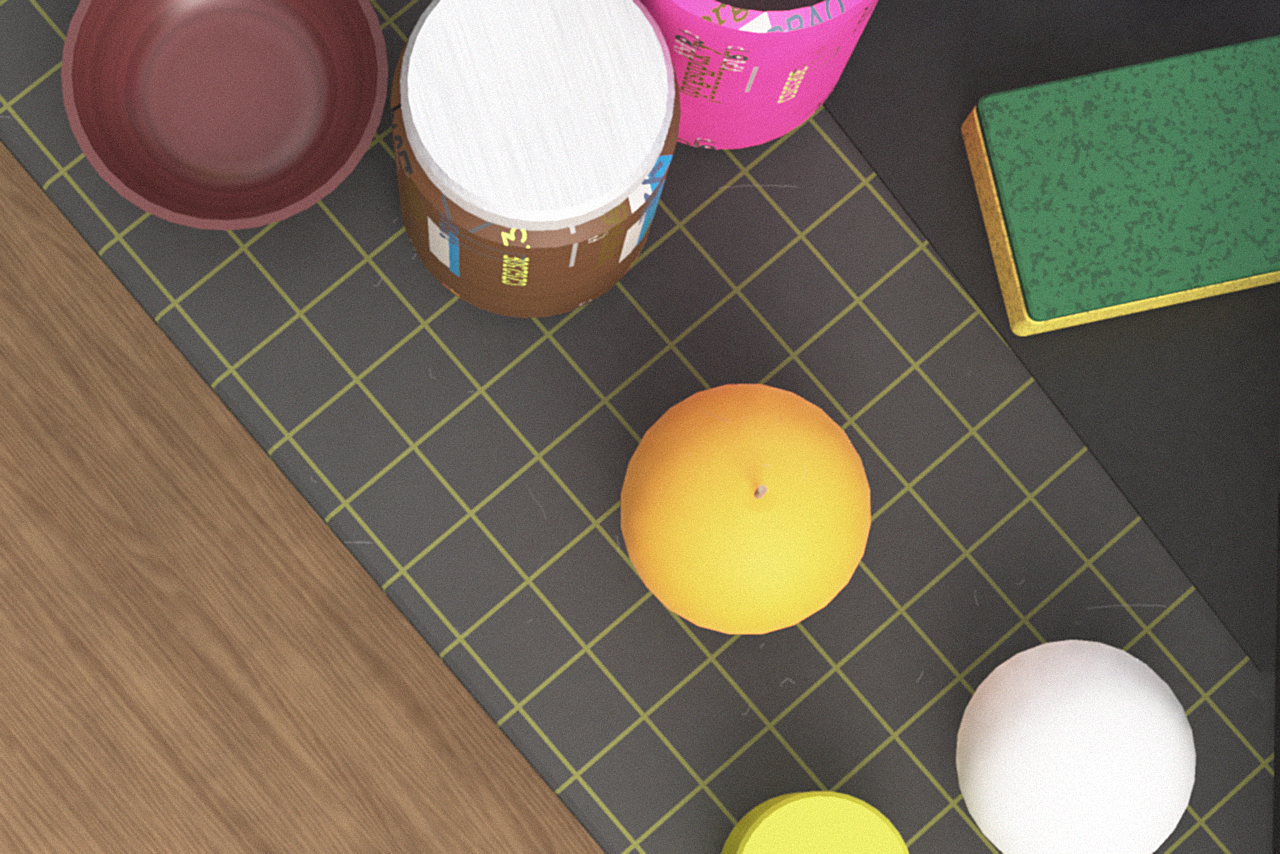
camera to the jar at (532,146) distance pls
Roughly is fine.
0.64 m
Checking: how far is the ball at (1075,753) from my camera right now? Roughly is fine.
0.68 m
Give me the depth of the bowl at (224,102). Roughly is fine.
0.75 m
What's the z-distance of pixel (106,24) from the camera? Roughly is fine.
0.74 m
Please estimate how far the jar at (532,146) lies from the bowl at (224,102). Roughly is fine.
0.15 m
